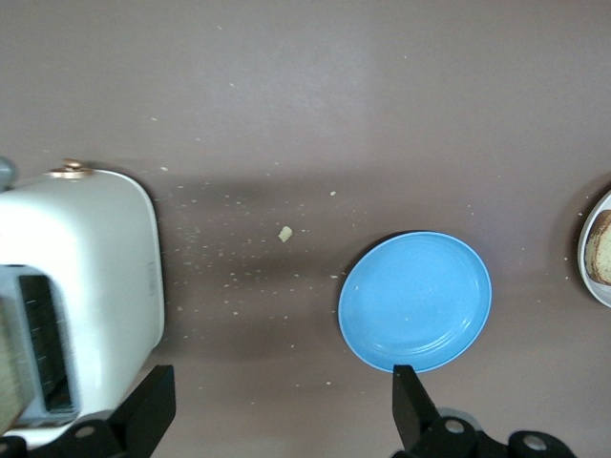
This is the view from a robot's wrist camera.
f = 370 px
(1) Work out how far the surface at (242,120) is from the camera's viewpoint. Give it in centimetres. Just the number.
Solution: 41.0
(2) Is the surface at (564,280) more in the foreground than the surface at (133,423)?
Solution: no
(3) From the surface at (564,280), how far is the surface at (482,143), in centimetres? Just the number.
Solution: 22.9
(4) does the surface at (158,115) sit further than 22 cm away from the lens
Solution: yes
(5) Given the surface at (253,109) and the surface at (577,295), return the one farther from the camera.
Solution: surface at (577,295)
